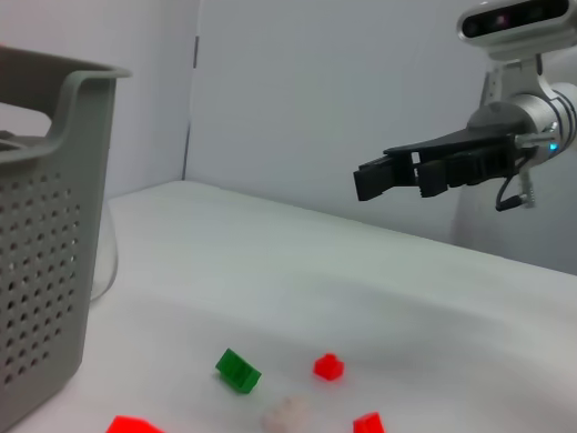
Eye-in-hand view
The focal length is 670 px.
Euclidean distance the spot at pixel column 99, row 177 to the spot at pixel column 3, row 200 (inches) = 3
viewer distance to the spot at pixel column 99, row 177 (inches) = 15
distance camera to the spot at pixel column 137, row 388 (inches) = 17
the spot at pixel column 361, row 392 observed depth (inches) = 19
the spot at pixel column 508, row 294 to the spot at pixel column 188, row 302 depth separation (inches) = 6
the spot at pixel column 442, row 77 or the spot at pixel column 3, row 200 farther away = spot at pixel column 442, row 77
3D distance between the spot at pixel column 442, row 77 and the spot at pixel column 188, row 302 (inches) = 19
